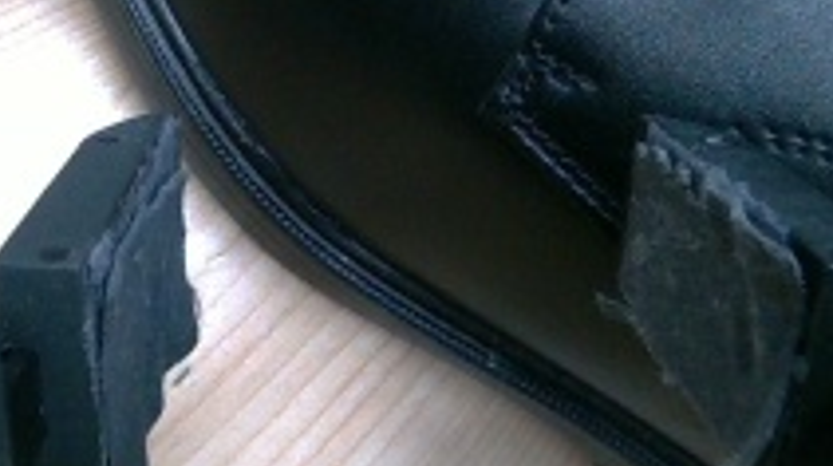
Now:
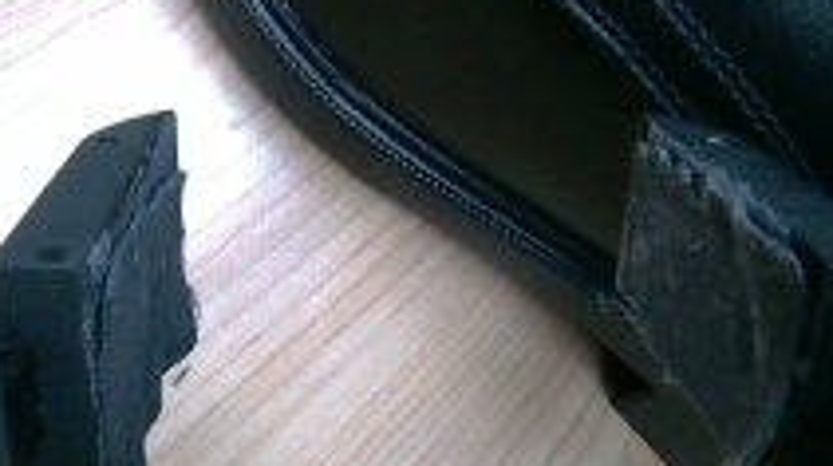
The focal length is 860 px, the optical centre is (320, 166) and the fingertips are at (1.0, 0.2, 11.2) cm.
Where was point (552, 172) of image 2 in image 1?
[544, 327]
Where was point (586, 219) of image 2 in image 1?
[583, 366]
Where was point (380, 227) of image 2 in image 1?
[366, 357]
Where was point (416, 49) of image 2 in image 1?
[399, 200]
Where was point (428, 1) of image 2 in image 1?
[411, 158]
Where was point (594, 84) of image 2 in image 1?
[590, 257]
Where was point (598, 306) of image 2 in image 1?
[592, 438]
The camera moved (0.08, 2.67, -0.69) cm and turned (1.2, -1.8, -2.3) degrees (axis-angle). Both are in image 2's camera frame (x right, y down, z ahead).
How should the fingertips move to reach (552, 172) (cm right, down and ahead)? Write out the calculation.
Match in image 1: (544, 327)
Lens distortion: small
Corrected for the turn = (544, 327) rotated by (-1.2, 1.8, 2.3) degrees = (567, 357)
Parallax in y = 357 − 172 = 185 px
Pixels from centre = 357 − 166 = 191 px
Depth = (focal length × move down − pixels from centre × move ahead) / parallax = (860 × 2.67 − 191 × (-0.69)) / 185 = (2296.2 − (-131.79)) / 185 = 2427.99 / 185 = 13.1 cm
Right of the camera = (x − centre x) × depth / focal length = (552 − 320) × 13.1 / 860 = 3.5 cm
Down from the camera = (y − centre y) × depth / focal length = (172 − 166) × 13.1 / 860 = 0.1 cm
From the fingertips = (right, down, depth) − fingertips = (3.5, 0.1, 13.1) − (1.0, 0.2, 11.2) = (2.5, -0.1, 1.9) cm
Would the fingertips close on that exact spot? no
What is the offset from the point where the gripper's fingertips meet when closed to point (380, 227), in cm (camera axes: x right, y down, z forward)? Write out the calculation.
Match in image 1: (366, 357)
Lens distortion: small
Corrected for the turn = (366, 357) rotated by (-1.2, 1.8, 2.3) degrees = (385, 379)
Parallax in y = 379 − 227 = 152 px
Pixels from centre = 379 − 166 = 213 px
Depth = (focal length × move down − pixels from centre × move ahead) / parallax = (860 × 2.67 − 213 × (-0.69)) / 152 = (2296.2 − (-146.97)) / 152 = 2443.17 / 152 = 16.1 cm
Right of the camera = (x − centre x) × depth / focal length = (380 − 320) × 16.1 / 860 = 1.1 cm
Down from the camera = (y − centre y) × depth / focal length = (227 − 166) × 16.1 / 860 = 1.1 cm
From the fingertips = (right, down, depth) − fingertips = (1.1, 1.1, 16.1) − (1.0, 0.2, 11.2) = (0.1, 0.9, 4.9) cm
Would the fingertips close on that exact spot? no
